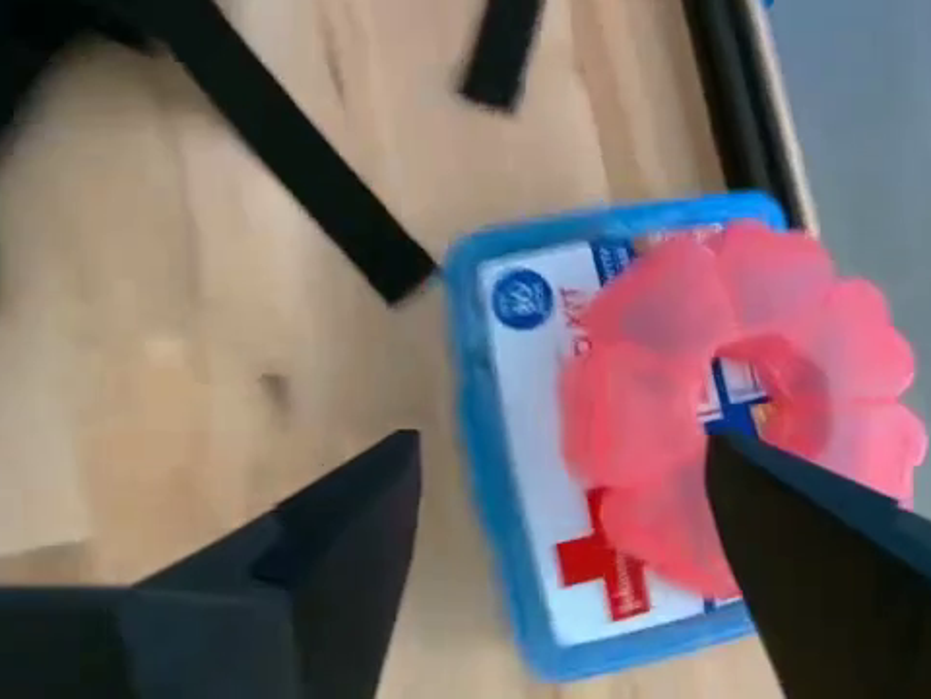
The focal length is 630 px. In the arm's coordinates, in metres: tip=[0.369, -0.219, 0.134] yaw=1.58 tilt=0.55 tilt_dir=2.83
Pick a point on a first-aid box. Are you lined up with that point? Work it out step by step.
First-aid box: at (623, 620)
Going straight down, the gripper lands at: (484, 455)
Gap right in the image: about 0.041 m
Gap up in the image: about -0.049 m
Image right, in the arm's axes = (cos(yaw), sin(yaw)) = (cos(1.58), sin(1.58)) = (-0.009, 1.000)
Image up, in the arm's axes = (-sin(yaw), cos(yaw)) = (-1.000, -0.009)
Move = gap right * image right + gap up * image up = 0.041 * (-0.009, 1.000) + (-0.049) * (-1.000, -0.009) = (0.049, 0.041) m
New position = tip + move = (0.369, -0.219) + (0.049, 0.041) = (0.418, -0.178) m
Length of the move = sqrt(0.049^2 + 0.041^2) = 0.064 m
Lined up (within 0.02 m)? 0.064 >= 0.02, so no
